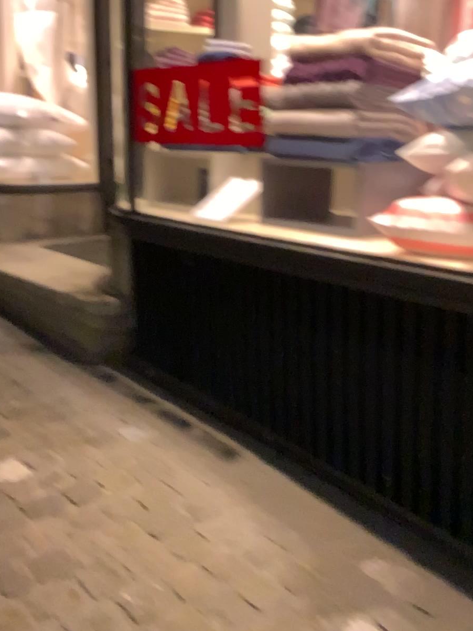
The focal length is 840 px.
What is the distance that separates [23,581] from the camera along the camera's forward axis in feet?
6.01

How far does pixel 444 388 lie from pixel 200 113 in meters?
1.15

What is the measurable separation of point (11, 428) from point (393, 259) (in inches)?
50.0

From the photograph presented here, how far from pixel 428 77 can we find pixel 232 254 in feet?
2.61

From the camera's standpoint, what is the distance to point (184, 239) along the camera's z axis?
2.76 m

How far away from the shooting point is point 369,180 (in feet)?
8.14

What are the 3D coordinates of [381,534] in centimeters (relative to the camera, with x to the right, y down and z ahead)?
(35, 53, 208)

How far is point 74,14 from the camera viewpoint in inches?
171

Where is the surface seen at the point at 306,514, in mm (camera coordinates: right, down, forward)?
(180, 509, 2173)

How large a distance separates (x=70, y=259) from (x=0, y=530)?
1.93 meters

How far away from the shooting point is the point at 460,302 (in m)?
1.96

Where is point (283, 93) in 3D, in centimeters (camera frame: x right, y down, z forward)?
(14, -65, 246)

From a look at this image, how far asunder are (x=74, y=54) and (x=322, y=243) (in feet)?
8.49

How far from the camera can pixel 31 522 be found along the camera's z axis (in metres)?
2.04

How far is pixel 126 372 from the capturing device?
3036 mm

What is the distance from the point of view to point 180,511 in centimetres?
213

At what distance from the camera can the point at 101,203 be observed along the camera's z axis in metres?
3.79
